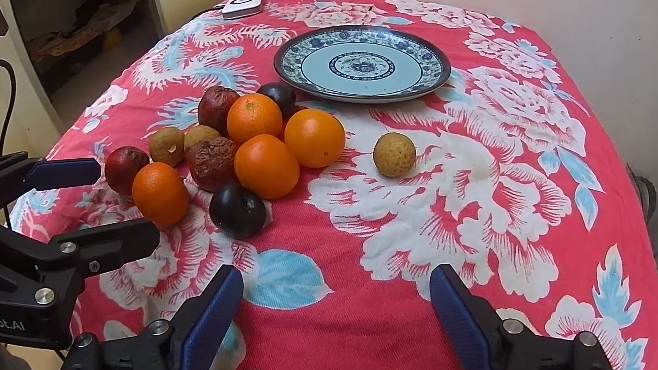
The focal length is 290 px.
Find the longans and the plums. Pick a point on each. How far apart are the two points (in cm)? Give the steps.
Longans: pixel (394, 154), depth ~ 14.8 cm
Plums: pixel (238, 210), depth ~ 12.8 cm
Offset across the image ~ 8.0 cm
Depth offset = 14.8 - 12.8 = 2.0 cm
Straight-line distance = sqrt(offset across the image**2 + depth offset**2) = sqrt(8.0**2 + 2.0**2) = 8.2 cm
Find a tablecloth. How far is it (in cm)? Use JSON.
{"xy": [501, 232], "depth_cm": 13.5}
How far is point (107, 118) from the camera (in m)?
0.215
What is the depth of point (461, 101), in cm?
20.3
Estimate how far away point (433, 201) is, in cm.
14.7
